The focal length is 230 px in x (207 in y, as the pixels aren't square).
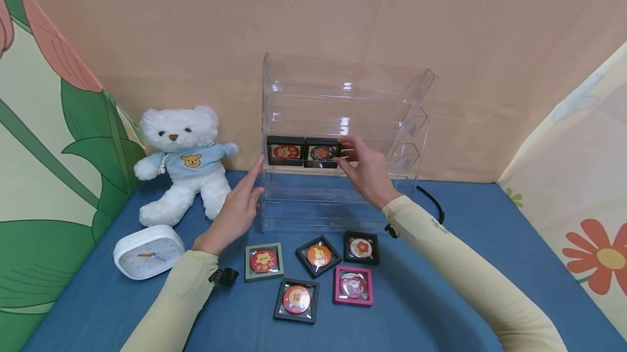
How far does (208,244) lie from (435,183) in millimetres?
635

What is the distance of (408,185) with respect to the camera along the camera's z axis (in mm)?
652

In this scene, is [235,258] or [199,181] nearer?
[235,258]

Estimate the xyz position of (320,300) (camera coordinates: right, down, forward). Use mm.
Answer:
(5, 254, 428)

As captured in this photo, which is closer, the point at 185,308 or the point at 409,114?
the point at 185,308

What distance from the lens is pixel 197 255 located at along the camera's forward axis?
335 millimetres

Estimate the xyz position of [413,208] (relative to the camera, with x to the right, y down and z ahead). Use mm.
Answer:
(155, 58, 373)

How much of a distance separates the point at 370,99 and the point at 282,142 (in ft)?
0.721

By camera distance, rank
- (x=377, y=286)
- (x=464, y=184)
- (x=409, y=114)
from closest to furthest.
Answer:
(x=377, y=286), (x=409, y=114), (x=464, y=184)

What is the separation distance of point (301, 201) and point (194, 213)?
0.244 m

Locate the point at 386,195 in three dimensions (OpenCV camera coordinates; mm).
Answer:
(115, 37, 390)

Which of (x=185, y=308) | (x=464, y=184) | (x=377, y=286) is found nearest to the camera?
(x=185, y=308)

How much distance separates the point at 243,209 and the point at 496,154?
0.679 meters

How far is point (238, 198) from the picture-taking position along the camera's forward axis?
0.391 m

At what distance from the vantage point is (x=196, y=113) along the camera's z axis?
507 millimetres

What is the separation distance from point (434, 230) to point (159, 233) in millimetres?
453

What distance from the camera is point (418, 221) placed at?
0.358m

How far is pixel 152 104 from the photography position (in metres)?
1.367

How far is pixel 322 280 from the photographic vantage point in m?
0.454

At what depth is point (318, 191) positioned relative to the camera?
604mm

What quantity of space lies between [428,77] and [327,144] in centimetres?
24.5

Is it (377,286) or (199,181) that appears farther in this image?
(199,181)

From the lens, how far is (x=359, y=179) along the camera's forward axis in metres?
0.403
